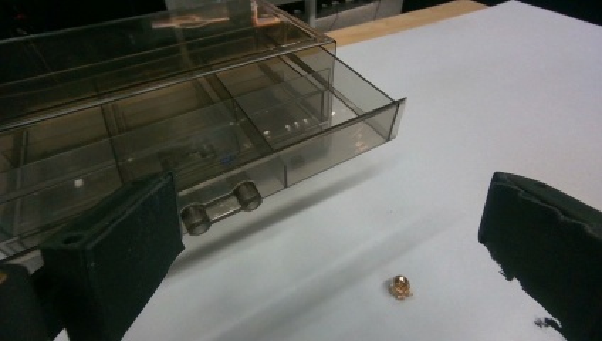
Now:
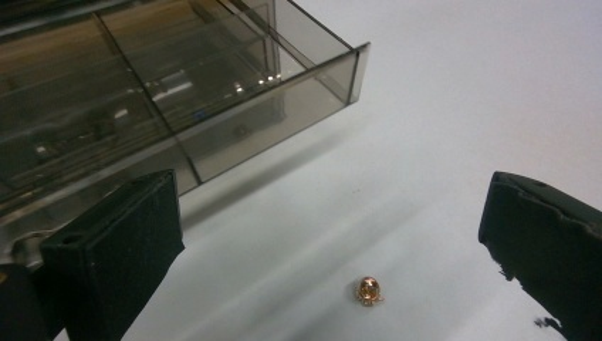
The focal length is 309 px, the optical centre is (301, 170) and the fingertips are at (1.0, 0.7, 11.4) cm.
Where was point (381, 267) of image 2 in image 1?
[411, 270]
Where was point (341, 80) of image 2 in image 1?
[384, 123]
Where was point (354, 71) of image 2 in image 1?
[394, 117]
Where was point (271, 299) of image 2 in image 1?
[321, 289]
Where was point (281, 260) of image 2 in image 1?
[329, 261]
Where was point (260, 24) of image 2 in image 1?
[322, 82]
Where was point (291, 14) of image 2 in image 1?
[347, 76]
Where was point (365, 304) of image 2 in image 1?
[398, 298]
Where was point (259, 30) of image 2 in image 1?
[320, 86]
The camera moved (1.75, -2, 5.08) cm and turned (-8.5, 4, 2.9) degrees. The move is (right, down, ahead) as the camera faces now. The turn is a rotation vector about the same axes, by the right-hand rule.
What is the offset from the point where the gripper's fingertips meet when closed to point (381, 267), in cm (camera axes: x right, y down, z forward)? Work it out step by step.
In image 1: (411, 270)
Lens distortion: small
Corrected for the turn = (411, 270) rotated by (8.5, -4, -2.9) degrees = (387, 215)
Disparity in y = 215 - 267 = -52 px
Pixels from centre = 215 - 170 = 45 px
Depth = (focal length · move down - pixels from centre · move ahead) / disparity = (309 · (-2) - 45 · 5.08) / (-52) = (-618 - 228.6) / (-52) = -846.6 / (-52) = 16.3 cm
Right of the camera = (x - centre x) · depth / focal length = (381 - 301) · 16.3 / 309 = 4.2 cm
Down from the camera = (y - centre y) · depth / focal length = (267 - 170) · 16.3 / 309 = 5.1 cm
Offset = (right, down, depth) - fingertips = (4.2, 5.1, 16.3) - (1.0, 0.7, 11.4) = (3.2, 4.4, 4.9) cm
Between the fingers? no
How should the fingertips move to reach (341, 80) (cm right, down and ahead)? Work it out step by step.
In image 1: (384, 123)
Lens distortion: small
Corrected for the turn = (384, 123) rotated by (8.5, -4, -2.9) degrees = (360, 72)
Disparity in x = 360 - 341 = 19 px
Pixels from centre = 360 - 301 = 59 px
Depth = (focal length · move right - pixels from centre · move ahead) / disparity = (309 · 1.75 - 59 · 5.08) / 19 = (540.75 - 299.72) / 19 = 241.03 / 19 = 12.7 cm
Right of the camera = (x - centre x) · depth / focal length = (341 - 301) · 12.7 / 309 = 1.6 cm
Down from the camera = (y - centre y) · depth / focal length = (80 - 170) · 12.7 / 309 = -3.7 cm
Offset = (right, down, depth) - fingertips = (1.6, -3.7, 12.7) - (1.0, 0.7, 11.4) = (0.6, -4.4, 1.3) cm
Between the fingers? no
